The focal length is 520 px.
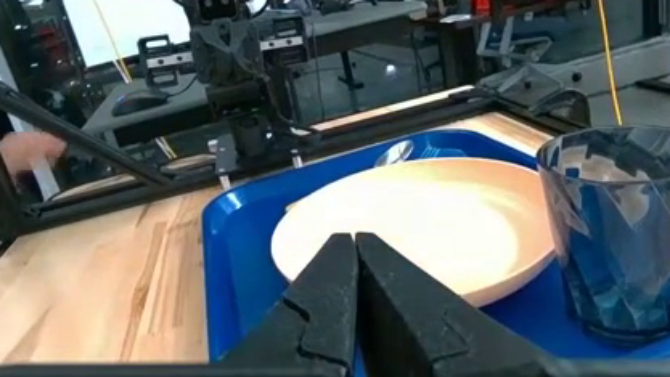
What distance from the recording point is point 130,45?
2885 millimetres

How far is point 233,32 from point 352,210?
22.2 centimetres

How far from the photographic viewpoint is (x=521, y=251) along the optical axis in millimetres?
424

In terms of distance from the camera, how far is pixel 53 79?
10.784 feet

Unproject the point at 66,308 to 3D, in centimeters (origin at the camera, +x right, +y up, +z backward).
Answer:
(-26.0, -11.7, -49.5)

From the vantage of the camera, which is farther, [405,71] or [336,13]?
[405,71]

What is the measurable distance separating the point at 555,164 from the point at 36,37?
361.6cm

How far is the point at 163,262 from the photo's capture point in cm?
54.8

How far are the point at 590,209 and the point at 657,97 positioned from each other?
3.326 meters

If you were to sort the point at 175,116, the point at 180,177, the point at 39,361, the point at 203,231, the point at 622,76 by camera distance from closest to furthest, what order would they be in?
the point at 39,361
the point at 203,231
the point at 180,177
the point at 175,116
the point at 622,76

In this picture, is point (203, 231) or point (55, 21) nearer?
point (203, 231)

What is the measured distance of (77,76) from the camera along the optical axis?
3260mm

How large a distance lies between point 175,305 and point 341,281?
0.420 metres

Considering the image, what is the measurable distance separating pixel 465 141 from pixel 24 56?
11.227 feet

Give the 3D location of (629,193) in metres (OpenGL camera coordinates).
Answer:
(0.152, -0.002, -0.276)

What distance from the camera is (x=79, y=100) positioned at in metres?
3.394

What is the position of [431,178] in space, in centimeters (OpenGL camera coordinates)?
(9.9, 1.1, -54.3)

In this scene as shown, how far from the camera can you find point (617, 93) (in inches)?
129.16

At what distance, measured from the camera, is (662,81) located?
10.775 ft

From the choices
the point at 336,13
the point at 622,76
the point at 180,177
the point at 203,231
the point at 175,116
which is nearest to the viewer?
the point at 203,231

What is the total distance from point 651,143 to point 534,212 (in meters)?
0.143

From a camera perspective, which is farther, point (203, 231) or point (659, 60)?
point (659, 60)

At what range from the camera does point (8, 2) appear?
3.055 m
